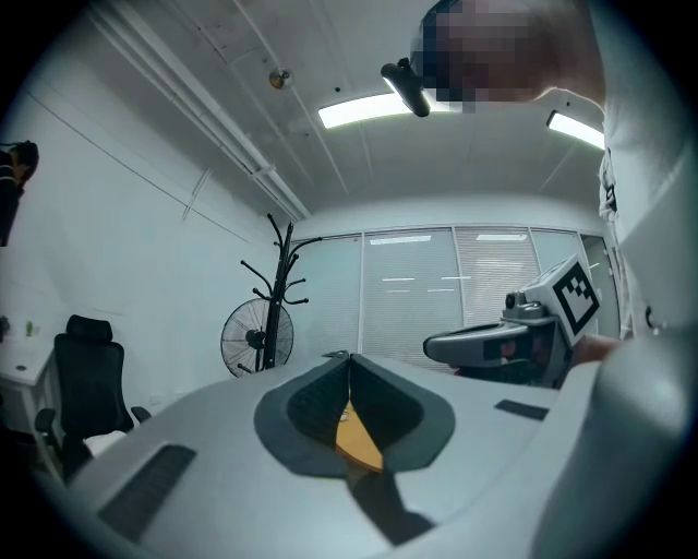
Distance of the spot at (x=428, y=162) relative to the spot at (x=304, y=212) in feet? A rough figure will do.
7 feet

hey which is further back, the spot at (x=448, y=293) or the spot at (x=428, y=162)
the spot at (x=428, y=162)

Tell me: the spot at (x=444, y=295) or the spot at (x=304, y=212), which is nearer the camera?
the spot at (x=444, y=295)

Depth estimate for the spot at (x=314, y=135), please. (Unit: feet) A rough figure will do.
6 feet

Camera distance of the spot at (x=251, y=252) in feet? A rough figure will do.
6 feet

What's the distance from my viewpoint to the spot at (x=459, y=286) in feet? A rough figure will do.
5 feet

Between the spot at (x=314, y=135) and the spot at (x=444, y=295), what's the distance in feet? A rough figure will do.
9 feet

